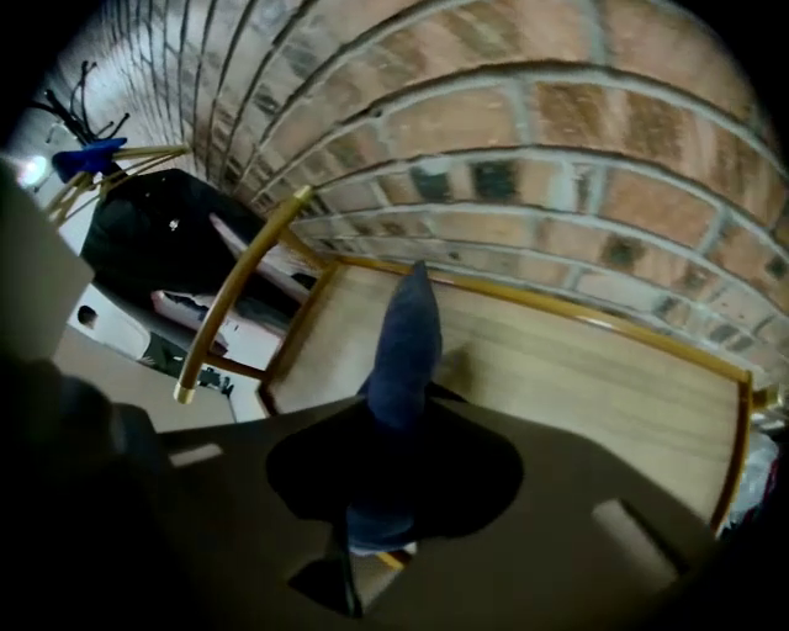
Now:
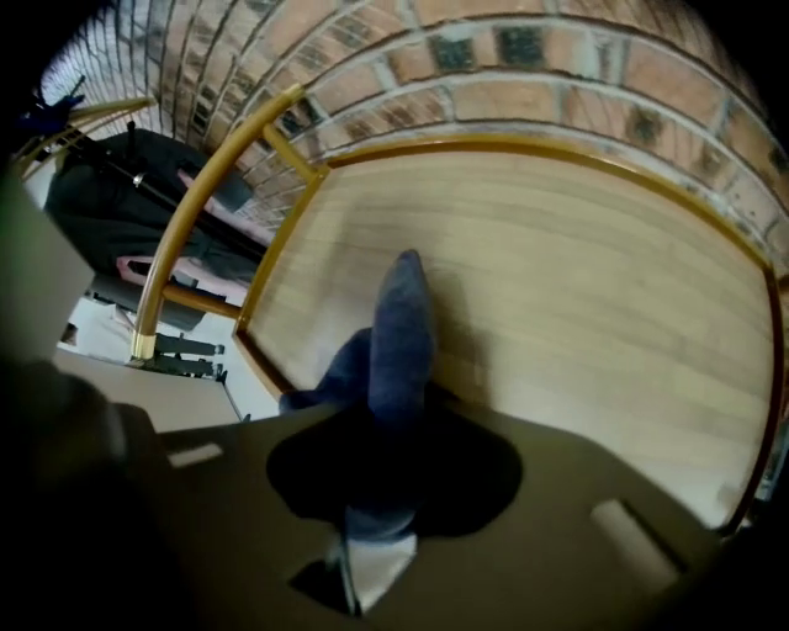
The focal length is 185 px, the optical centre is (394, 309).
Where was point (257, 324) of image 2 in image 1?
[274, 389]
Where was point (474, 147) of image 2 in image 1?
[445, 281]
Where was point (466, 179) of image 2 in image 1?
hidden
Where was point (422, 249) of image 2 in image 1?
hidden
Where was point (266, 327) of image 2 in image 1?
[282, 393]
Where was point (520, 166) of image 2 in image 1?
[477, 309]
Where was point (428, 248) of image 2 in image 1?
hidden
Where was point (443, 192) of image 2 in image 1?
hidden
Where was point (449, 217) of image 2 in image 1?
hidden
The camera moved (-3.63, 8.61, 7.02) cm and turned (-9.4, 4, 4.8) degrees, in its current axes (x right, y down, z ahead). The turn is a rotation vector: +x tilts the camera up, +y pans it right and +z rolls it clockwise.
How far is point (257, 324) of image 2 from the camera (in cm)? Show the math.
Same point in image 1: (274, 389)
Lens distortion: too large to triangulate
Depth ≈ 20.6 cm
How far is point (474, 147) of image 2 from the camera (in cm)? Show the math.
Same point in image 1: (445, 281)
Lens distortion: too large to triangulate
Depth ≈ 13.9 cm
